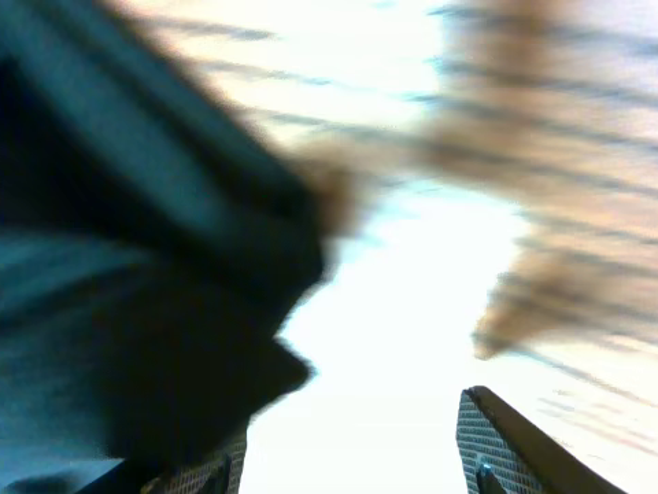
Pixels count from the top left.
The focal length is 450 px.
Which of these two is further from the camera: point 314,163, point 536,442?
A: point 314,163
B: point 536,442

A: point 314,163

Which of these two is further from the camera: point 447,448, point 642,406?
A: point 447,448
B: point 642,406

A: point 447,448

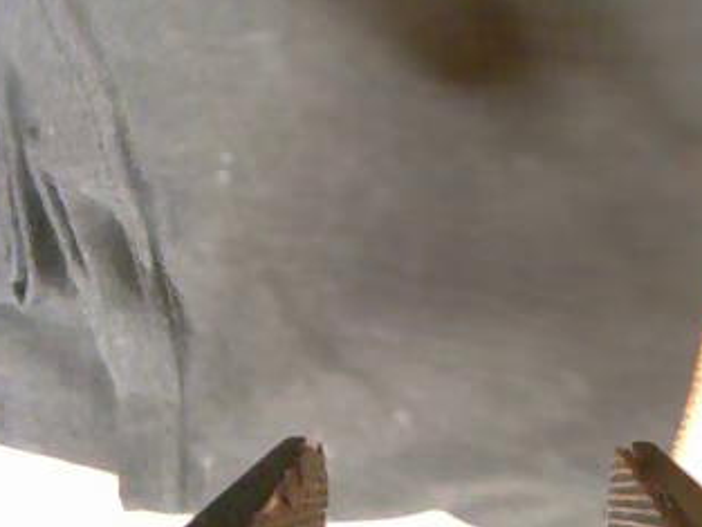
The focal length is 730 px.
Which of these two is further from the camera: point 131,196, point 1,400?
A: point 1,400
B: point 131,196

A: point 1,400

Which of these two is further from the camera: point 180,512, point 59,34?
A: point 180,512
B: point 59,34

A: point 180,512

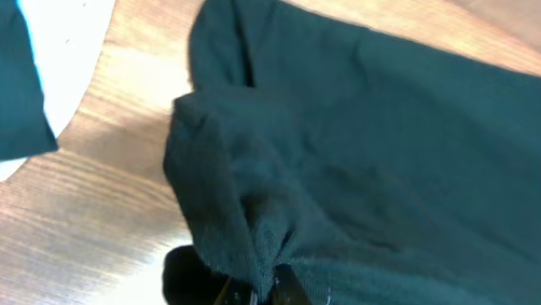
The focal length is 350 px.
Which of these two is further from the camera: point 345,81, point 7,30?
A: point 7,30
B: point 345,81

B: point 345,81

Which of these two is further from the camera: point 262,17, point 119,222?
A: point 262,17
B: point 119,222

A: point 262,17

